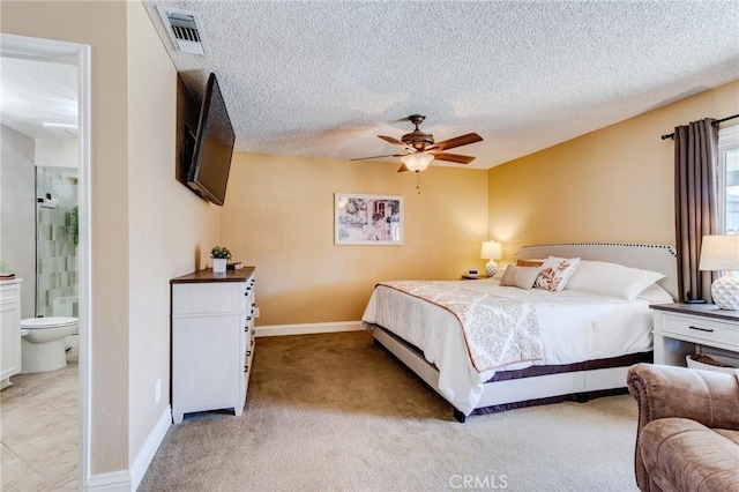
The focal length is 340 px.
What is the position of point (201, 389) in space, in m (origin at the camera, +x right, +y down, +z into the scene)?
(-1.18, 1.01, 2.42)

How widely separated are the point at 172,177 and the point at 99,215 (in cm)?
87

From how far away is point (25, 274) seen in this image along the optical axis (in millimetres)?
3705

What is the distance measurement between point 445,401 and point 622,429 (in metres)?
1.18

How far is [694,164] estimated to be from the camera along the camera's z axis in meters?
2.81

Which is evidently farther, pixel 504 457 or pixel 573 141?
pixel 573 141

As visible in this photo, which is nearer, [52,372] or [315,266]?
[52,372]

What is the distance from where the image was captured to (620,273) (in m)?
3.27

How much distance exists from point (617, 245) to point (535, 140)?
1.56 m

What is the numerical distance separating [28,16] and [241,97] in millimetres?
1591

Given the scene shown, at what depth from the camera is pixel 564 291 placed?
11.4 ft

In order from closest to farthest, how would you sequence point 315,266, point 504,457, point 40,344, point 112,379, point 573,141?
point 112,379 < point 504,457 < point 40,344 < point 573,141 < point 315,266

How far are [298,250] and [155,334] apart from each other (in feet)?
9.66

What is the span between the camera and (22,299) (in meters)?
3.66

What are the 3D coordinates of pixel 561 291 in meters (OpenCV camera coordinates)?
(1.94, 0.46, 3.47)

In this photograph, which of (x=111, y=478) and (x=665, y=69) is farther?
(x=665, y=69)

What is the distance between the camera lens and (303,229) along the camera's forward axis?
16.3ft

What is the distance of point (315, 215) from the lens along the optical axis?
5008 mm

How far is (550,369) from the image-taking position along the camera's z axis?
103 inches

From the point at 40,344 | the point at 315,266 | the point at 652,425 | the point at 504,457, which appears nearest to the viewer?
the point at 652,425

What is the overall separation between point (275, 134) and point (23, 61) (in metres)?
2.09

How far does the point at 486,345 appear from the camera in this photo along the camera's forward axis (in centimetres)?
240

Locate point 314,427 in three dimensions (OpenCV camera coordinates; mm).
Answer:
(-372, 1235, 2336)
